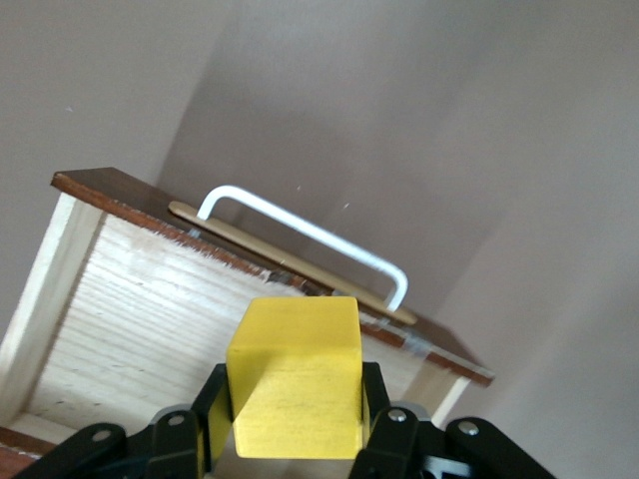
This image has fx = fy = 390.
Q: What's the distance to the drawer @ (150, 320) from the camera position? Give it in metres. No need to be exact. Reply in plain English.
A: The drawer @ (150, 320) appears at a camera distance of 0.32 m.
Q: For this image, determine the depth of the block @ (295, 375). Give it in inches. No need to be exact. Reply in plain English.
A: The camera is separated from the block @ (295, 375) by 6 in.
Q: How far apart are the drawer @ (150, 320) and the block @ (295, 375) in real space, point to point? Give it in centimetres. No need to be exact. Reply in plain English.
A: The estimated distance from the block @ (295, 375) to the drawer @ (150, 320) is 22 cm.
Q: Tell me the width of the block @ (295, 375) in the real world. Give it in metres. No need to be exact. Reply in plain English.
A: The block @ (295, 375) is approximately 0.05 m in width.
